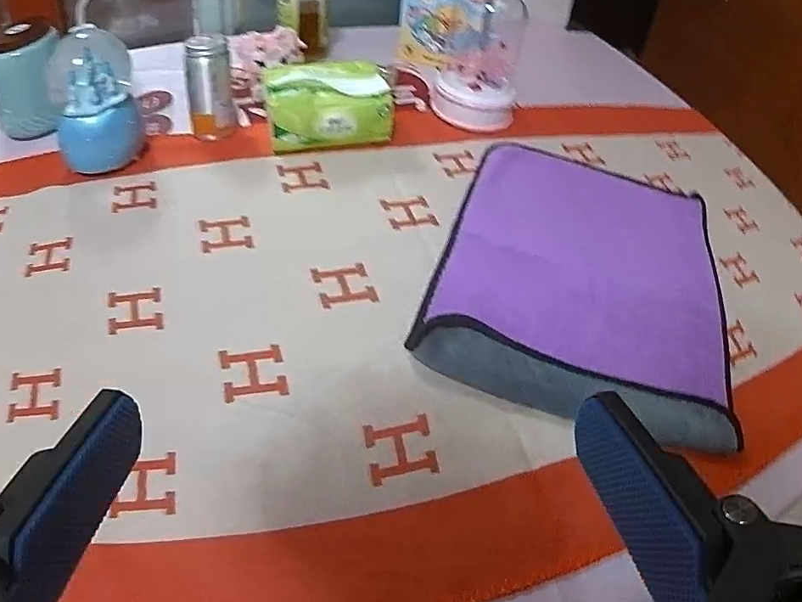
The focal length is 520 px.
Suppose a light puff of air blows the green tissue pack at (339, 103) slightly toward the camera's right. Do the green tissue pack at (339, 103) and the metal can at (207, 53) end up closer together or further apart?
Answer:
Further apart.
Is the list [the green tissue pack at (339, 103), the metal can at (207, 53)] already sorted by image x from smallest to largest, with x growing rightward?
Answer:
No.
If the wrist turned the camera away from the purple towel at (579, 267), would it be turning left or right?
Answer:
Left.
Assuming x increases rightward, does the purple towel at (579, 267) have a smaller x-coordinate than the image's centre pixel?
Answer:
No.
